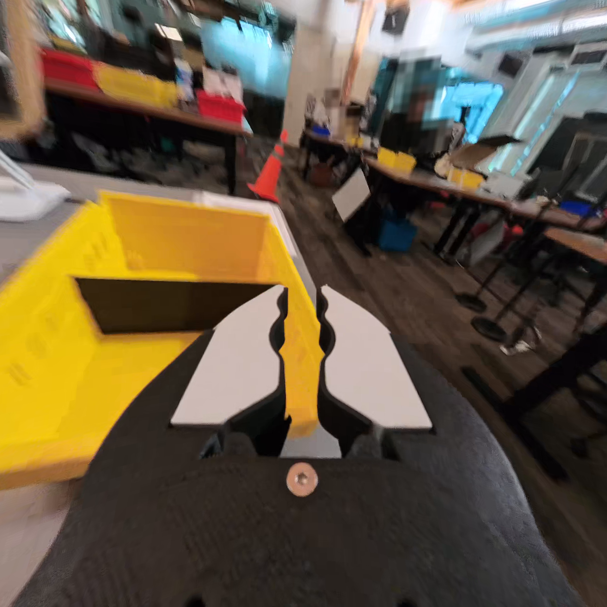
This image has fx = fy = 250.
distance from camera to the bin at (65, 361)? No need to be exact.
About 21 centimeters from the camera.
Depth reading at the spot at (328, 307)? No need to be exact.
Somewhere near 11 centimeters.
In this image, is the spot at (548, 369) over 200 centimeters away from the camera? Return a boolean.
false
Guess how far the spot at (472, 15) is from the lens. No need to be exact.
Close to 468 centimeters.
